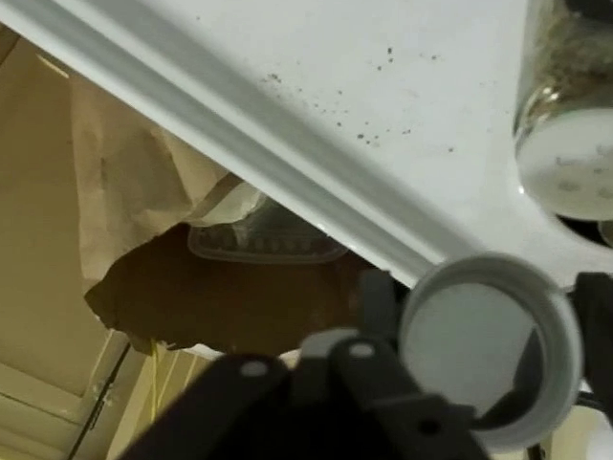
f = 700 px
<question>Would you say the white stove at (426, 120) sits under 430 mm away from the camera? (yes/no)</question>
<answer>Yes</answer>
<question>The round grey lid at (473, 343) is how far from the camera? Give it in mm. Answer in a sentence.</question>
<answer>The depth is 169 mm.</answer>
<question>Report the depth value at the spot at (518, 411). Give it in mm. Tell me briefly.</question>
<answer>Roughly 163 mm.</answer>
